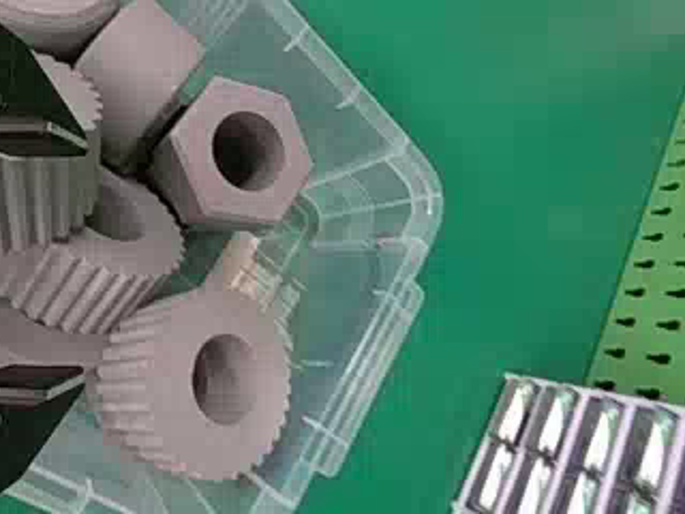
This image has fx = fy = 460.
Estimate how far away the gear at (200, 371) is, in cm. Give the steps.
True size ~ 10.3 cm
Edges: (159, 468), (234, 293)
Size in the image = sqrt((234 - 159)**2 + (468 - 293)**2) = 190 px
Distance from the camera = focal length * true size / size in the image = 460 * 10.3 / 190 = 24.9 cm
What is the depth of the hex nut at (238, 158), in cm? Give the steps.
True size ~ 10.0 cm
Edges: (188, 221), (285, 101)
Size in the image = sqrt((285 - 188)**2 + (221 - 101)**2) = 154 px
Distance from the camera = focal length * true size / size in the image = 460 * 10.0 / 154 = 29.9 cm
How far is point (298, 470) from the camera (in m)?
0.260
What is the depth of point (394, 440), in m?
0.474
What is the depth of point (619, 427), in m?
0.427
